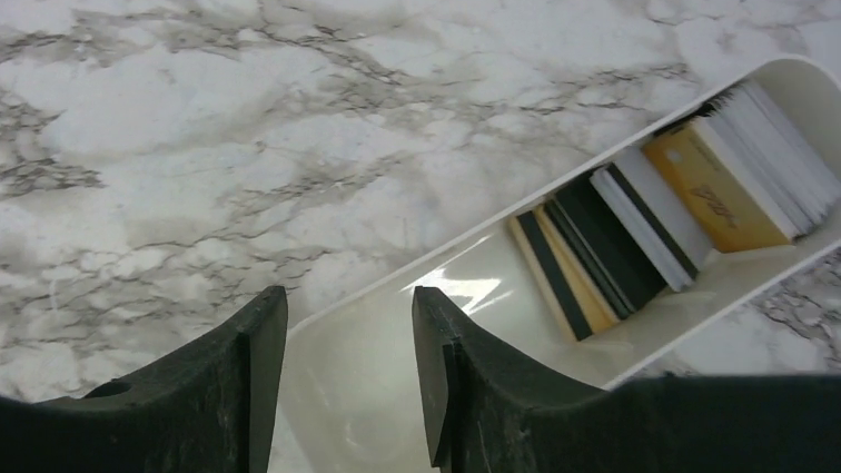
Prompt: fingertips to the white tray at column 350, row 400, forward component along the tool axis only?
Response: 3.2 cm forward.

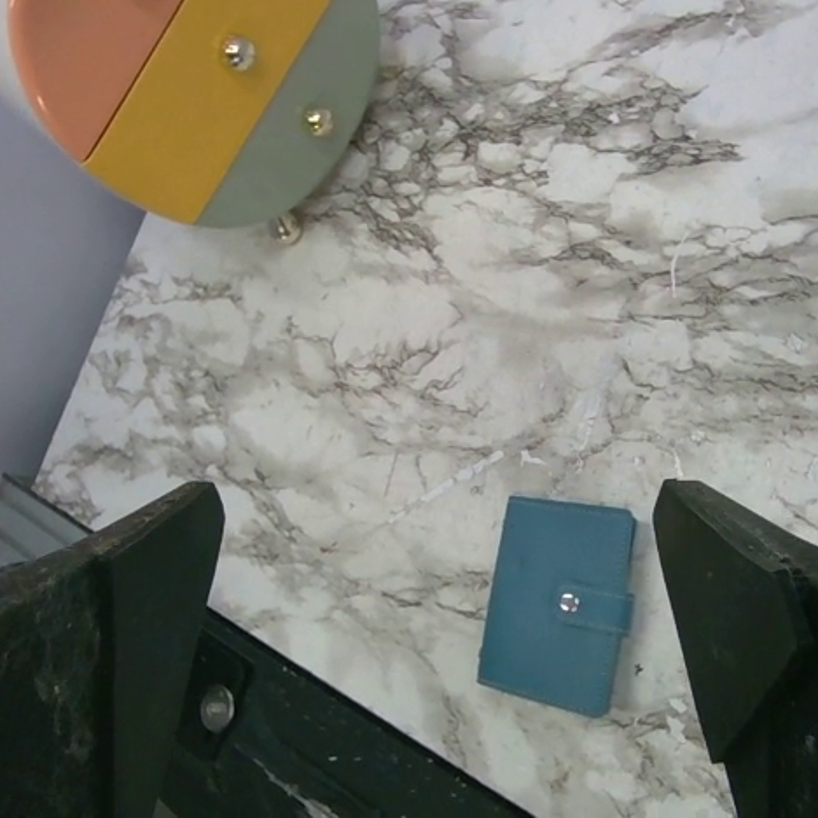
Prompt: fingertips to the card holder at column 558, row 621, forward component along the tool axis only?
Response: 8.2 cm forward.

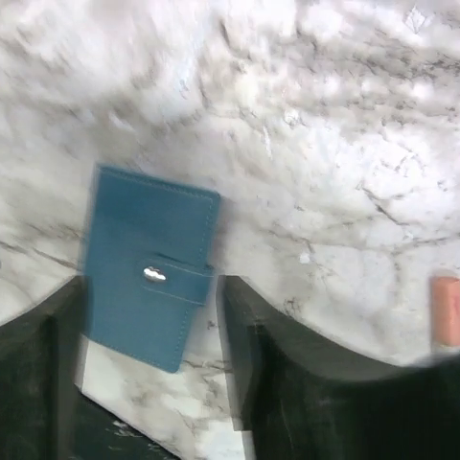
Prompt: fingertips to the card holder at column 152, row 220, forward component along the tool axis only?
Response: 6.9 cm forward.

